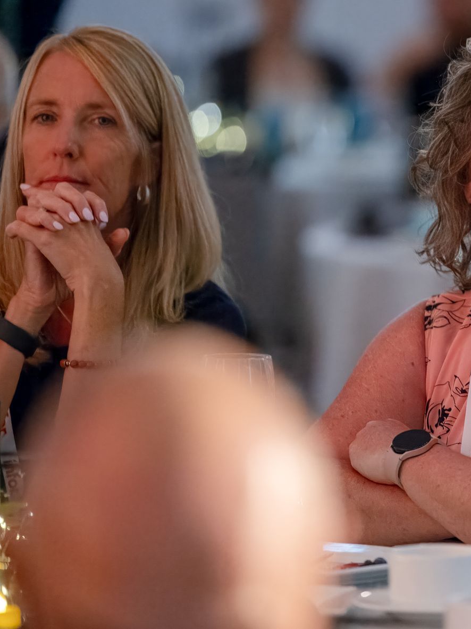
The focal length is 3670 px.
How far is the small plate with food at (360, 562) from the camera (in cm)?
337.2
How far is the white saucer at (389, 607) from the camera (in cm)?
325.7
